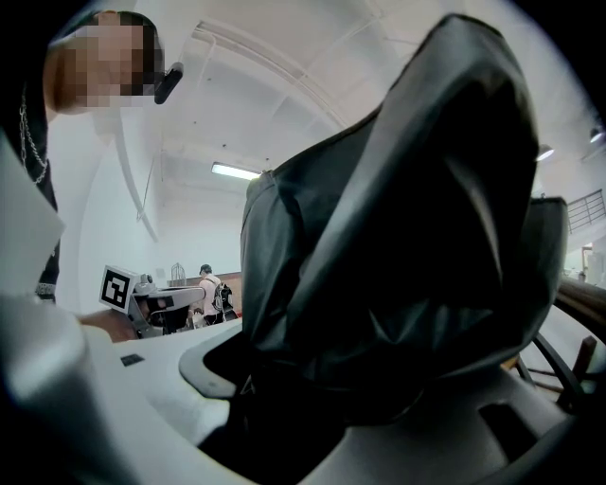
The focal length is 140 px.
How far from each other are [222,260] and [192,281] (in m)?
0.728

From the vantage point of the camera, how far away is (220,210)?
2785 millimetres

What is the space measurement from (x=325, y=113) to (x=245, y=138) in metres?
1.287

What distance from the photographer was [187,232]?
2245 mm

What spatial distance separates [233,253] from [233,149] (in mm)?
2053

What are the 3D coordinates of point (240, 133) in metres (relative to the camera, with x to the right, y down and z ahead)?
(-0.932, -1.639, 1.710)

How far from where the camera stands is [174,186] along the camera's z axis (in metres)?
1.979

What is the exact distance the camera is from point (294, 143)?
2.242 metres

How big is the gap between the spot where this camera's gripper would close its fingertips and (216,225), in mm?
3210

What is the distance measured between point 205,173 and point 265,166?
1.100 metres

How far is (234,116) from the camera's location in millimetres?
1452

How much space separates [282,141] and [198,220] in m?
2.159

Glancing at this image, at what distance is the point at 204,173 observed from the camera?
2.085 metres

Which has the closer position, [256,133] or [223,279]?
[256,133]

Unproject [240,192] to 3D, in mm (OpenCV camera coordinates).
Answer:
(-1387, -1122, 2910)

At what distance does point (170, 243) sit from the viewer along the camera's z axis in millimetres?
2001

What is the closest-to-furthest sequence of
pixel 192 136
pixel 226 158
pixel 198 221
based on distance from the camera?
pixel 192 136, pixel 226 158, pixel 198 221

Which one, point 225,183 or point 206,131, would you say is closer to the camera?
point 206,131

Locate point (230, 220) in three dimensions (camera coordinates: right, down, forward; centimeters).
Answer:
(-163.5, -52.1, 296.7)

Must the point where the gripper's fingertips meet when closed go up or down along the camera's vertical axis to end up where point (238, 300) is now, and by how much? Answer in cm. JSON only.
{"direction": "down", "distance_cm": 118.3}

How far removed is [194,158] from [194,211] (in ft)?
3.390

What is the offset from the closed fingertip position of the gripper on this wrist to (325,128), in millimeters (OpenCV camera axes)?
(371, -2021, 1936)

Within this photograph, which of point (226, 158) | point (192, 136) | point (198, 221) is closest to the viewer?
point (192, 136)

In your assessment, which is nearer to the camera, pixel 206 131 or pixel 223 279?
pixel 206 131

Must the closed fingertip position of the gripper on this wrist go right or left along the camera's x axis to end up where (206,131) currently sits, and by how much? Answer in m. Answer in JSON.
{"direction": "left", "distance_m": 1.361}

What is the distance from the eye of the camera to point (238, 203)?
10.111 ft

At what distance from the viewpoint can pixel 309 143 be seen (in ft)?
7.585
